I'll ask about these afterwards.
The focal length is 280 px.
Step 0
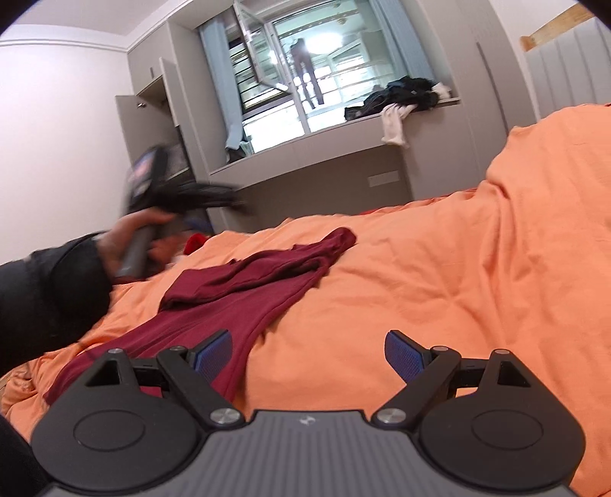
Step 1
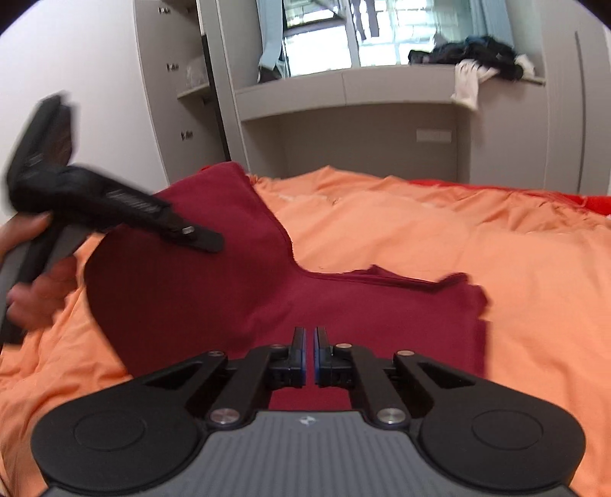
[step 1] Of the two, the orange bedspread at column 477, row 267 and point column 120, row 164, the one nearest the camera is the orange bedspread at column 477, row 267.
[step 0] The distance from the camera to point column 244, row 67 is 227 centimetres.
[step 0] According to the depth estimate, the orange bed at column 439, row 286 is 32 centimetres from the camera.
